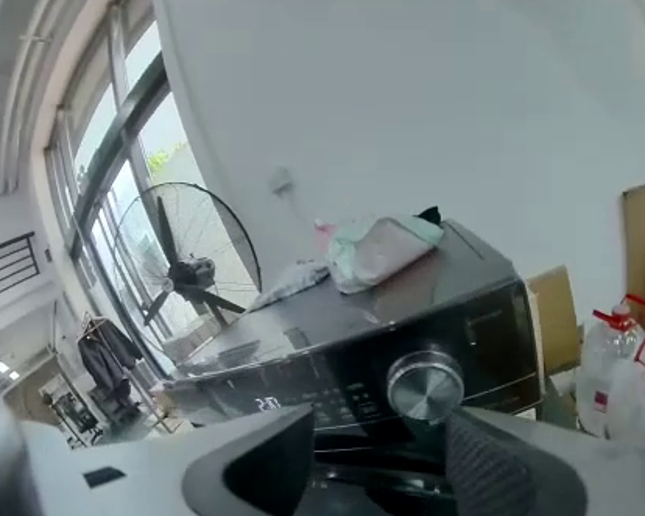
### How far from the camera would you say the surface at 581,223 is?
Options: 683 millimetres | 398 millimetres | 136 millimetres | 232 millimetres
683 millimetres

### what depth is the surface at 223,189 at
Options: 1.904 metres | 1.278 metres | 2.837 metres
1.278 metres

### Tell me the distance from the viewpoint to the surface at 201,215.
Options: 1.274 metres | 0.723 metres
1.274 metres

